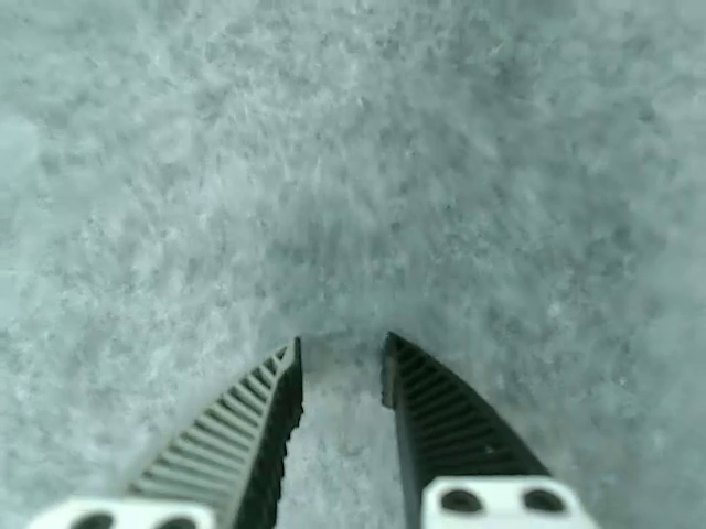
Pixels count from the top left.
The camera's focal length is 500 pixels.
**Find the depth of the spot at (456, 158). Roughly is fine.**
around 12 cm

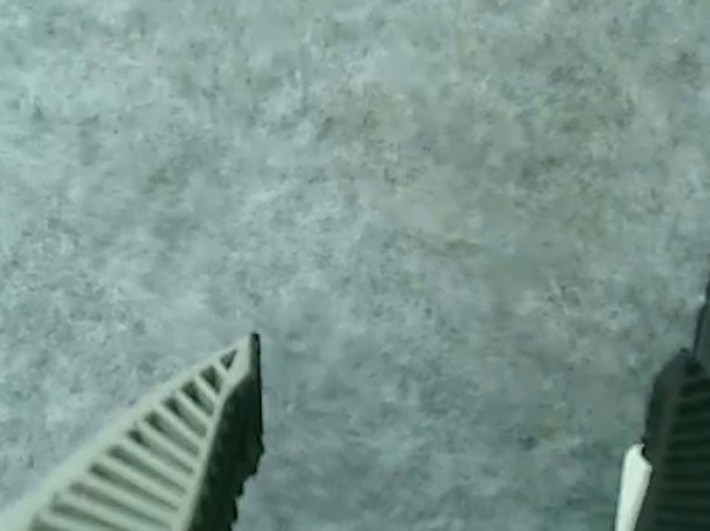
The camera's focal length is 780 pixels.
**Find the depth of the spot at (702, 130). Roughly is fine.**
around 19 cm

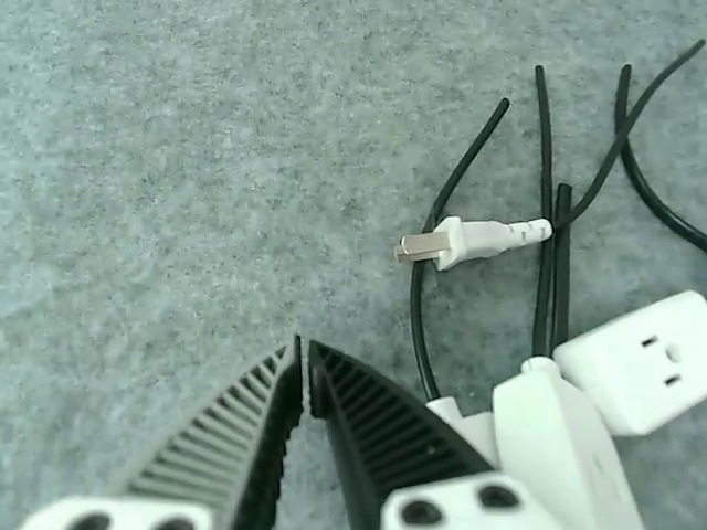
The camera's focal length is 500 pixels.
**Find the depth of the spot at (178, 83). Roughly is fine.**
around 22 cm

